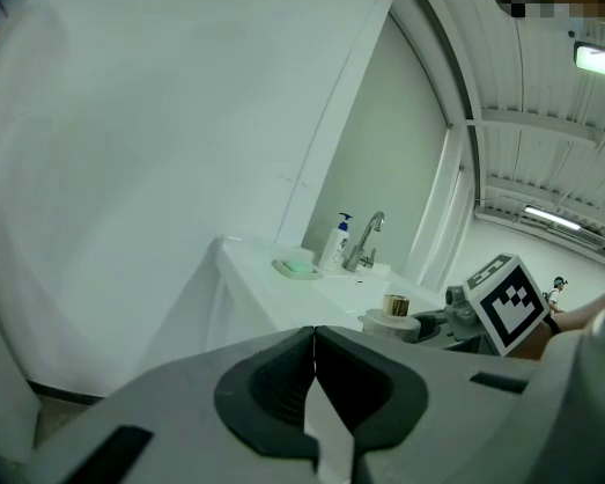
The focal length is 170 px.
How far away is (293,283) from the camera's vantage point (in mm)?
412

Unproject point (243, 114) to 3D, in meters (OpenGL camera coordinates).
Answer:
(-0.141, 0.301, -0.348)

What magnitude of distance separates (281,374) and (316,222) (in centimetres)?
65.1

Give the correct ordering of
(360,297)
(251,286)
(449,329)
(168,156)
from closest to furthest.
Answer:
(449,329)
(251,286)
(168,156)
(360,297)

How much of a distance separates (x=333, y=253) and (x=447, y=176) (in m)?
1.665

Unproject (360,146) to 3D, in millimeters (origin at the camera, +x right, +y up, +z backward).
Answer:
(260, 435, -712)

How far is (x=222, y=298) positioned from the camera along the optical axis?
398 mm

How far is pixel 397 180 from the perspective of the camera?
3.213 feet

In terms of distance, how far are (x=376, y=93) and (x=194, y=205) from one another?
0.937 m

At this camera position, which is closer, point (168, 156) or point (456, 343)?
point (456, 343)

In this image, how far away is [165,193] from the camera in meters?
0.317

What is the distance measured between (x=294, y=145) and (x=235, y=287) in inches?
15.34

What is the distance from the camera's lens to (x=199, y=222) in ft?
1.235

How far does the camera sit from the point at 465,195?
1.822 meters

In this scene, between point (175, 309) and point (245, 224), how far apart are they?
30.1 centimetres

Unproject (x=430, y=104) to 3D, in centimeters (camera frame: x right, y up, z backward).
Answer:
(103.6, 112.8, -100.0)

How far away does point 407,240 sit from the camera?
136.5cm

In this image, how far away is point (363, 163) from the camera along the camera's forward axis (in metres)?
0.757

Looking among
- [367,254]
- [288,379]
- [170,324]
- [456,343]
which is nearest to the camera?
[288,379]

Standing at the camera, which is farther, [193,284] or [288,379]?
[193,284]

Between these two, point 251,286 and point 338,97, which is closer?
point 251,286

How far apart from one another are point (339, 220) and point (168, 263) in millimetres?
661

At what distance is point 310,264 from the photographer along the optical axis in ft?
1.770
